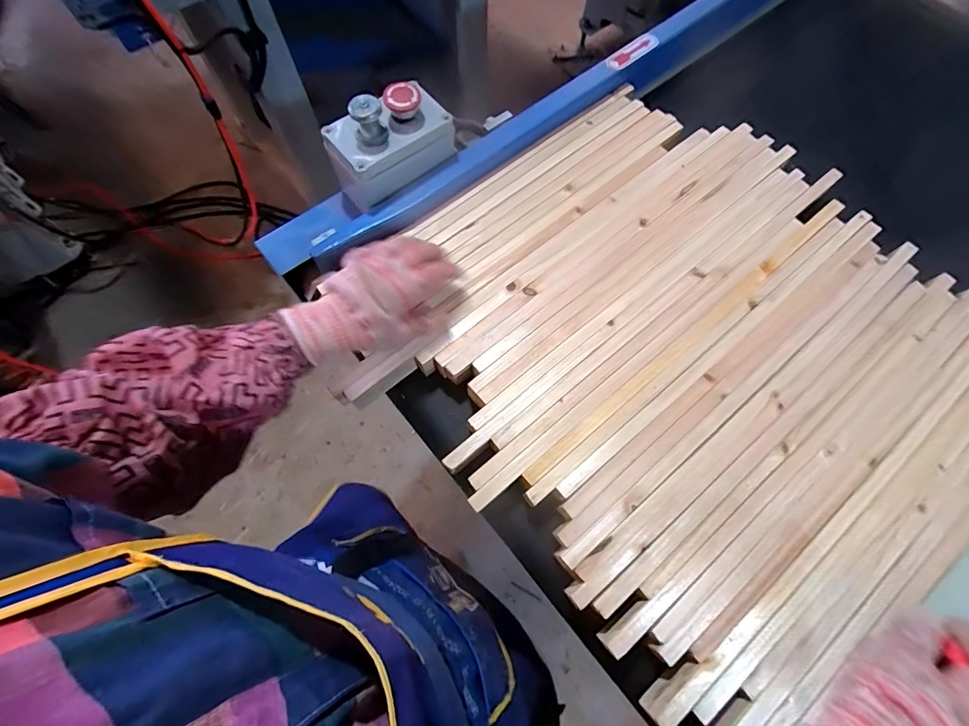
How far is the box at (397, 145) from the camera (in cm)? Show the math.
Endpoints: (340, 185), (452, 116)
Actual span: about 14.8 cm
Span in pixels = sqrt((452 - 340)^2 + (185 - 116)^2) = 132 px
Focal length: about 440 px
Depth = focal length * actual span / span in pixels = 440 * 14.8 / 132 = 49.3 cm
